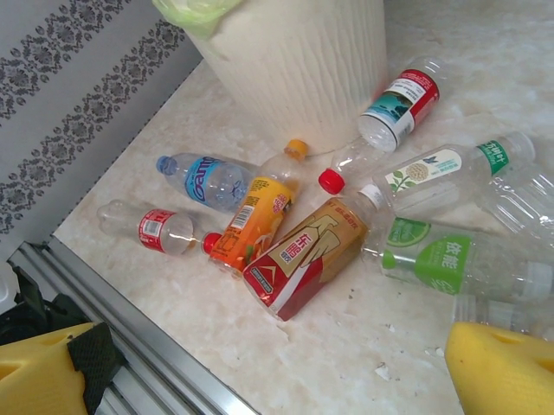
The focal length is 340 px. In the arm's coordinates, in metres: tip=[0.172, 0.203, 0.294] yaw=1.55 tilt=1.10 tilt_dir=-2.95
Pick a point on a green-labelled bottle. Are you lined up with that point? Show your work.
Green-labelled bottle: pixel (441, 260)
Going straight down, the gripper lands at: (395, 413)
Gap right in the picture ≈ 0.070 m
Gap up in the picture ≈ 0.115 m
Picture right, in the arm's axes = (cos(yaw), sin(yaw)) = (cos(1.55), sin(1.55)) = (0.021, 1.000)
Picture up, in the arm's axes = (-sin(yaw), cos(yaw)) = (-1.000, 0.021)
Move = gap right × picture right + gap up × picture up = 0.070 × (0.021, 1.000) + 0.115 × (-1.000, 0.021) = (-0.114, 0.072) m
Target = tip + move = (0.172, 0.203) + (-0.114, 0.072) = (0.058, 0.275) m
Distance to move = √((-0.114)² + 0.072²) = 0.135 m
Lined up (within 0.02 m)? 0.135 ≥ 0.02, so no
